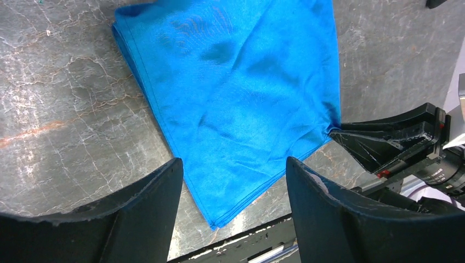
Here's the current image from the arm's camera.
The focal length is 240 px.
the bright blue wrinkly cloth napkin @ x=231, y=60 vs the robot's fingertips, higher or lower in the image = higher
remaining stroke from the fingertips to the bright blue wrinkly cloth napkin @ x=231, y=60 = 4.9 inches
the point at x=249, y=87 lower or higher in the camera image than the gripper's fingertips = higher
